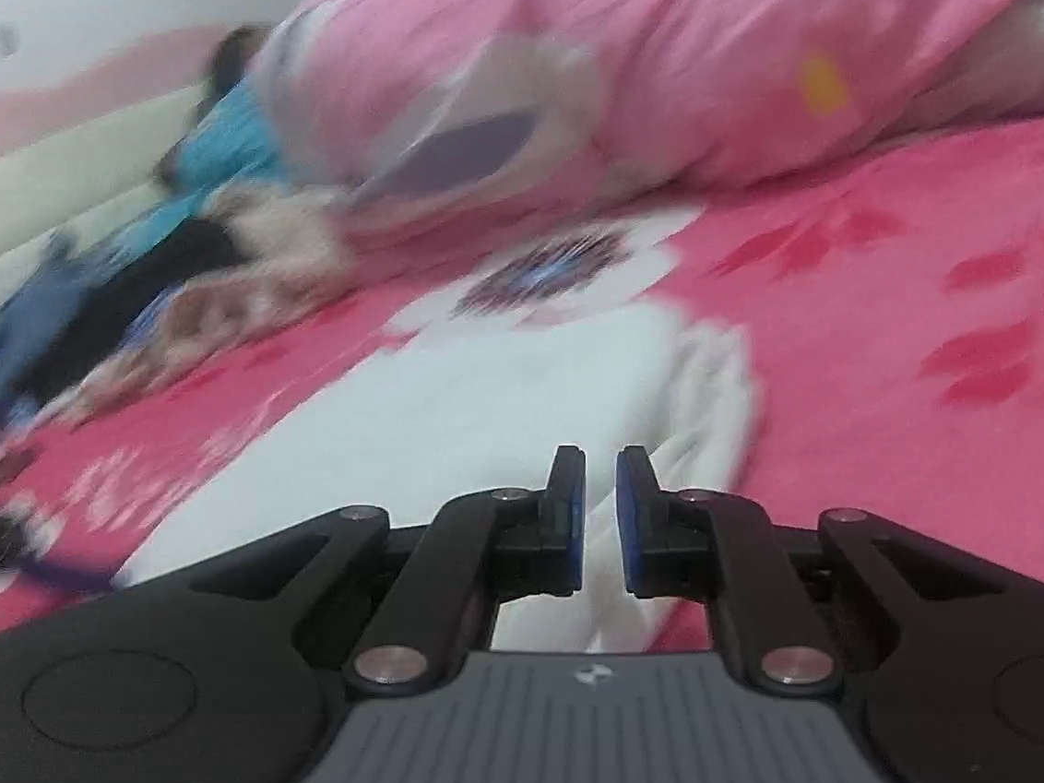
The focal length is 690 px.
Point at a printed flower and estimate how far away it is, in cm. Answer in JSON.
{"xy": [593, 267], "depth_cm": 52.3}
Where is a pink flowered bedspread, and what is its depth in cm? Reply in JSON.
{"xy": [978, 359], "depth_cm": 27.5}
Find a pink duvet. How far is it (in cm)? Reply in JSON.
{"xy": [727, 21], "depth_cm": 49.8}
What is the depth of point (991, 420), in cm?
23.8
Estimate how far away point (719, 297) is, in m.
0.413
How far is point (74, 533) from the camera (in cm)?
35.6
